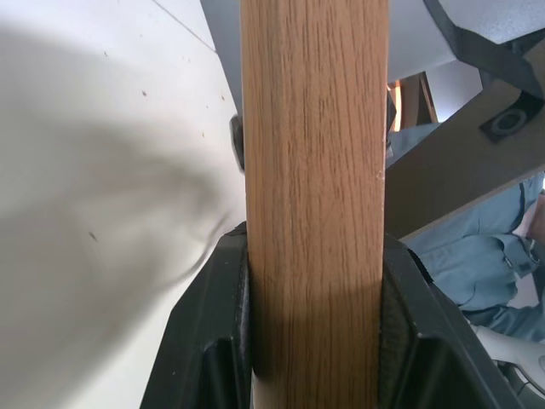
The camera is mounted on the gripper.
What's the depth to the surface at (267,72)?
approx. 7 centimeters

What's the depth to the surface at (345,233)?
approx. 7 centimeters

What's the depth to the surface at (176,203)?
approx. 31 centimeters

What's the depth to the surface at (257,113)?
approx. 7 centimeters

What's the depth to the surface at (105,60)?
approx. 27 centimeters

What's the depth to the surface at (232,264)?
approx. 7 centimeters

